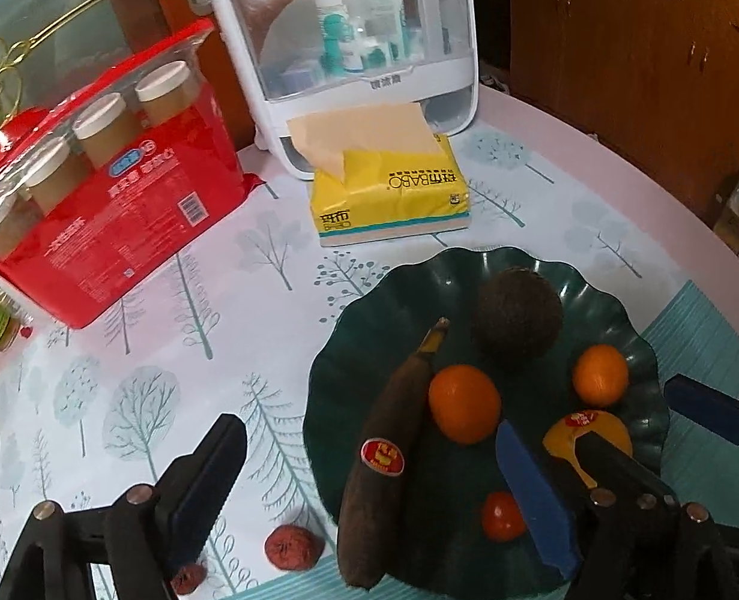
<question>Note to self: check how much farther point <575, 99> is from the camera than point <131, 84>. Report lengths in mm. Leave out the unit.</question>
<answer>1187</answer>
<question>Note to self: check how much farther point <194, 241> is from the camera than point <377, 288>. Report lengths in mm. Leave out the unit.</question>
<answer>114</answer>
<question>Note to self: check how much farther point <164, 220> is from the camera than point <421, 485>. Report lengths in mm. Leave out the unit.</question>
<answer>136</answer>
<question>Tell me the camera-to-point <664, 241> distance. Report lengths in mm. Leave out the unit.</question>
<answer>282</answer>
